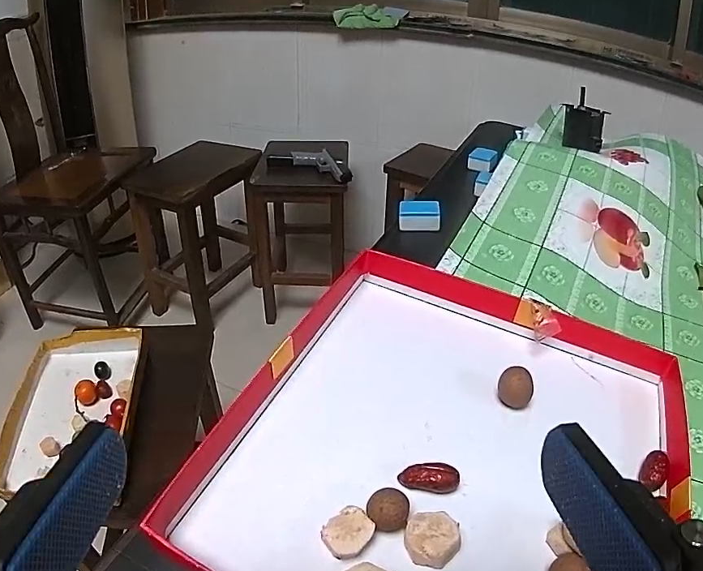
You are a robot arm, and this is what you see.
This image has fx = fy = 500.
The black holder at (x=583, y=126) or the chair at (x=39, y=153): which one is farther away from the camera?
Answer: The chair.
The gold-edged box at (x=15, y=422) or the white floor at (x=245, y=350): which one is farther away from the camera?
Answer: The white floor.
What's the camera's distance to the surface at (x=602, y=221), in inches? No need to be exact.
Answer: Approximately 18 in.
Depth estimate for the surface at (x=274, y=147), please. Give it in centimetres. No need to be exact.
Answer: Approximately 145 cm.
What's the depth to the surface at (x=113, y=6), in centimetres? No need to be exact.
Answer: Approximately 138 cm.
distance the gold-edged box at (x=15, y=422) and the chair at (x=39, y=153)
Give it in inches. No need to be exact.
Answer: Approximately 42 in.
